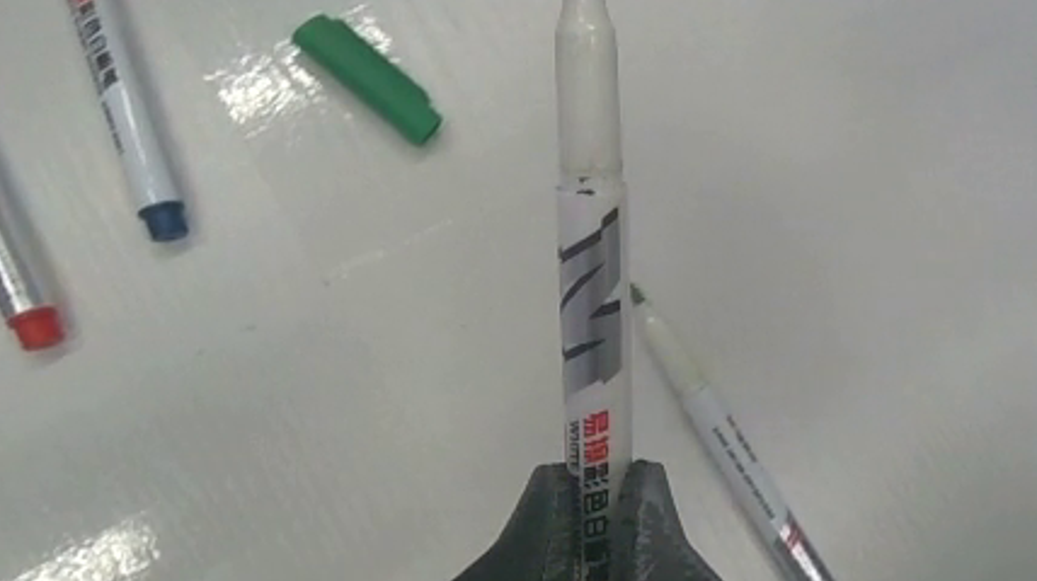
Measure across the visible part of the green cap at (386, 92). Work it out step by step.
Physical size ≈ 4.4 cm
Endpoints: (306, 22), (437, 137)
Size in the image = √((437 - 306)² + (137 - 22)²) = 174 px
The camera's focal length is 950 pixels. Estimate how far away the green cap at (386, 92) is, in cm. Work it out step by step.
Distance = focal length · physical size / size in the image = 950 · 4.4 / 174 = 24.0 cm
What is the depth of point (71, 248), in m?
0.226
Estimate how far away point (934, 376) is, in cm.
29.7
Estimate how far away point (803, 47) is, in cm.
29.7
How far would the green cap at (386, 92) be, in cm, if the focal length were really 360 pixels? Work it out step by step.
Distance = focal length · physical size / size in the image = 360 · 4.4 / 174 = 9.1 cm
